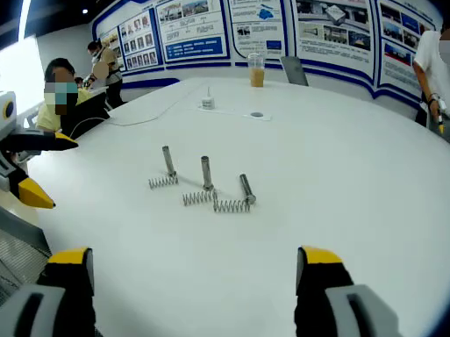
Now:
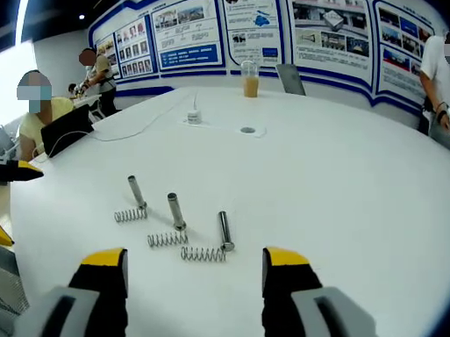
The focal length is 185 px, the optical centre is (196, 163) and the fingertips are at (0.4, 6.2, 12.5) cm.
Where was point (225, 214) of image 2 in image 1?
[245, 177]
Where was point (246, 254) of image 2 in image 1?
[266, 210]
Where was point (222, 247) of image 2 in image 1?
[246, 200]
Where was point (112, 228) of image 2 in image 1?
[147, 193]
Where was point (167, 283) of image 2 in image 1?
[203, 231]
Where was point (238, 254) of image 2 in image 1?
[259, 207]
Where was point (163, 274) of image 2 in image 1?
[198, 224]
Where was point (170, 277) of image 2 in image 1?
[203, 228]
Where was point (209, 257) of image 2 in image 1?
[236, 208]
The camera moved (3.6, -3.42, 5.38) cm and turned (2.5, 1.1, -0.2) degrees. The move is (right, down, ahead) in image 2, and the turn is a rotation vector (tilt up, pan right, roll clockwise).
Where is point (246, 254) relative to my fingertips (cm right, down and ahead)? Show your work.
Same point in image 1: (266, 210)
Lens distortion: too large to triangulate
Depth by eye ≈ 19.4 cm
Right of the camera ≈ 5.9 cm
Down from the camera ≈ 10.7 cm
From the fingertips = (right, down, depth) - fingertips = (5.9, 10.7, 19.4) - (0.4, 6.2, 12.5) = (5.5, 4.5, 6.9) cm
Between the fingers? no
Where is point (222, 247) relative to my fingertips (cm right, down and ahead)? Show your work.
Same point in image 1: (246, 200)
Lens distortion: too large to triangulate
Depth by eye ≈ 19.5 cm
Right of the camera ≈ 3.0 cm
Down from the camera ≈ 9.7 cm
From the fingertips = (right, down, depth) - fingertips = (3.0, 9.7, 19.5) - (0.4, 6.2, 12.5) = (2.6, 3.5, 7.0) cm
Between the fingers? no
